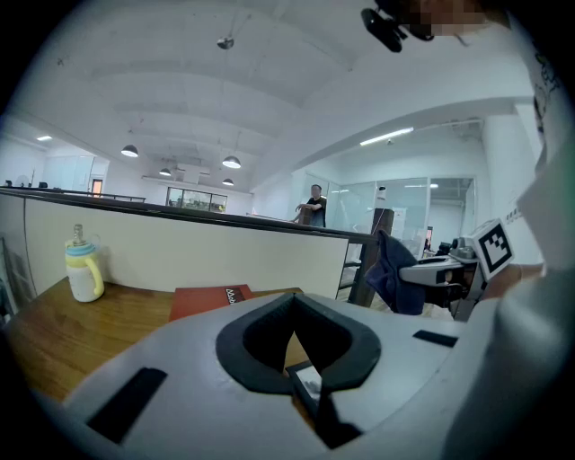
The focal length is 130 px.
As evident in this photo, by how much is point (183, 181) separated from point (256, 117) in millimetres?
4042

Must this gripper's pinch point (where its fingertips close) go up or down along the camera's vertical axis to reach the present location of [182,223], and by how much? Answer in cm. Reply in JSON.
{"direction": "up", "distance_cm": 6.7}

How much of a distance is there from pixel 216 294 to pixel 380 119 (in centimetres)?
190.4

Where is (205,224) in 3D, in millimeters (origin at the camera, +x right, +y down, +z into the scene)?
(-277, -11, 397)

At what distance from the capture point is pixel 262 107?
249.0 centimetres

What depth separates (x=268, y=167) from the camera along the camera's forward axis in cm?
421.1

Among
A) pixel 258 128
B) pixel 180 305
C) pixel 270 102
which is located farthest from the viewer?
pixel 258 128

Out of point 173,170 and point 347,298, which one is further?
point 173,170

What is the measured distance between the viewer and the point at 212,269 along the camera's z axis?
419 millimetres

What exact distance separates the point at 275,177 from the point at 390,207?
10.541 feet

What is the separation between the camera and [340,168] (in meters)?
4.090

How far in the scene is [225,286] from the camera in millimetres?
437

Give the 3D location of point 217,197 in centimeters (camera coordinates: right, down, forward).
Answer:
(-298.5, -125.6, 510.2)

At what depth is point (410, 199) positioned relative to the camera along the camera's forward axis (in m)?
2.314

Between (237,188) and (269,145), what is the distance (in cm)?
226.0

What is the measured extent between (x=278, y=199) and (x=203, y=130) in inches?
125.31

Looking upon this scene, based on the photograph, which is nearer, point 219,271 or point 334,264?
point 219,271

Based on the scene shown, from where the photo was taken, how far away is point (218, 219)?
429mm

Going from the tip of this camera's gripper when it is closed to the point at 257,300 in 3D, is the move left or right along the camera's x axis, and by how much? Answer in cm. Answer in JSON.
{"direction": "left", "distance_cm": 3.3}

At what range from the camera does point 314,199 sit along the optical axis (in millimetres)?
2517

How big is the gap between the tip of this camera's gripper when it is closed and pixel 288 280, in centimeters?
50.0

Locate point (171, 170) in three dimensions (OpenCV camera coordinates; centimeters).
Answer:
(-500.7, -241.6, 432.5)

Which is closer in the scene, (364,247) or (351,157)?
(364,247)

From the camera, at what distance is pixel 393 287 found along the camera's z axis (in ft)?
0.598

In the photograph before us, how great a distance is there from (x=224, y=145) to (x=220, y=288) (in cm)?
515.6

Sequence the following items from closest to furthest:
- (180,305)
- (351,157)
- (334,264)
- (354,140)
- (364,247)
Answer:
1. (180,305)
2. (334,264)
3. (364,247)
4. (354,140)
5. (351,157)

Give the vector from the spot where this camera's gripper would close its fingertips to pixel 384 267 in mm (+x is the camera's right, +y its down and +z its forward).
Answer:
(150, 14, 87)
